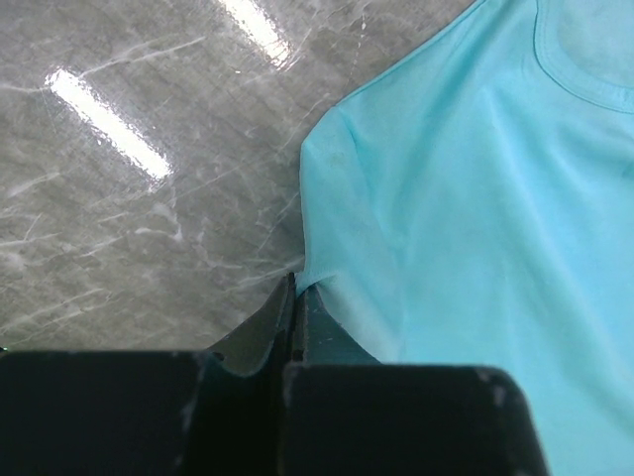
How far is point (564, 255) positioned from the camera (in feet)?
0.880

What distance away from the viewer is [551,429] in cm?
32.8

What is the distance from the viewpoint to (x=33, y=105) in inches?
7.08

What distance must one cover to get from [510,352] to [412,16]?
0.244 m

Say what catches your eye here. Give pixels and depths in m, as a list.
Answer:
- teal cloth (475,198): 0.243 m

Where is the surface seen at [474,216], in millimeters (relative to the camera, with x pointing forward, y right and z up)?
(248, 102, 15)

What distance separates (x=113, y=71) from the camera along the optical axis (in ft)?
0.595

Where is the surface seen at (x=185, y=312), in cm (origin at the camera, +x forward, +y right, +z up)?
(23.3, -7.8, -4.3)

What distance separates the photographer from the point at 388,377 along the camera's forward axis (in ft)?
0.107

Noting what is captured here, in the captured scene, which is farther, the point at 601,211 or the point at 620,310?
the point at 620,310

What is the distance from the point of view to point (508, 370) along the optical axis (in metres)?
0.300

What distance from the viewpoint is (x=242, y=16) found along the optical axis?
0.184 metres

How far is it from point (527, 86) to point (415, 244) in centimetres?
11.3

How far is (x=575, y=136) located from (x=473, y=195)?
0.241ft

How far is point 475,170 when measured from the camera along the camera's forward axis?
0.773 ft

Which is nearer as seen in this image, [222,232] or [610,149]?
[222,232]

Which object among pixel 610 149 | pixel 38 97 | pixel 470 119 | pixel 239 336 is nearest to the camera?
pixel 239 336

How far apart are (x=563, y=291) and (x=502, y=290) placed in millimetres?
45
